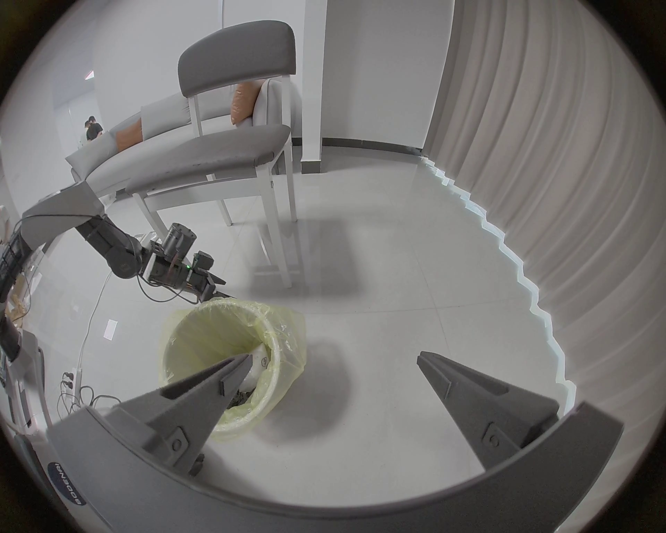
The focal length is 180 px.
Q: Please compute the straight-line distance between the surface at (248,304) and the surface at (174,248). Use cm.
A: They're about 18 centimetres apart.
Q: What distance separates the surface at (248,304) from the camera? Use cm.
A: Around 31 centimetres.
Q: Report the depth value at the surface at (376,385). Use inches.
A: Close to 17 inches.
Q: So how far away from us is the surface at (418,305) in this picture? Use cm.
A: Somewhere near 59 centimetres.
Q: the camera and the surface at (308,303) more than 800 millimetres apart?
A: No.
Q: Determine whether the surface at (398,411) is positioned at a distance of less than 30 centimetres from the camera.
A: No.
